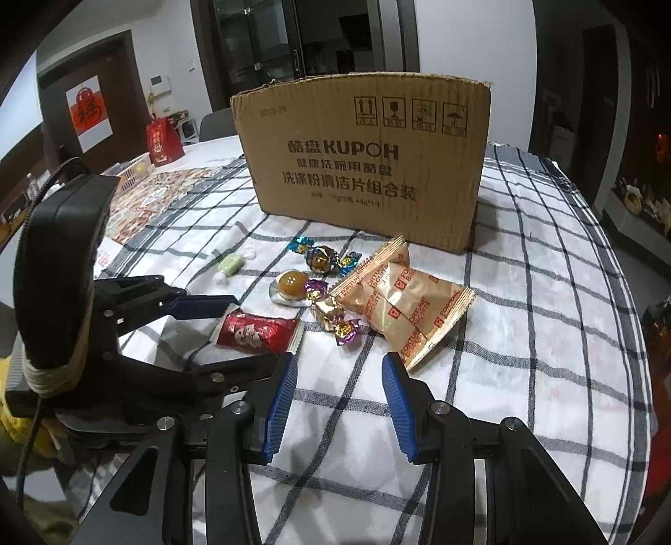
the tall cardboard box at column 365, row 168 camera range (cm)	19.6
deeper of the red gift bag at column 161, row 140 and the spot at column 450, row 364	red gift bag at column 161, row 140
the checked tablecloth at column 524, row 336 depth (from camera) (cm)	15.5
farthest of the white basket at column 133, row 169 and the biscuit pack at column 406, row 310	white basket
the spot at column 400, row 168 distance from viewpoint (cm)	18.2
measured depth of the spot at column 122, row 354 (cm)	18.1
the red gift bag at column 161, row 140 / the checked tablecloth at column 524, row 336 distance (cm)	109.3
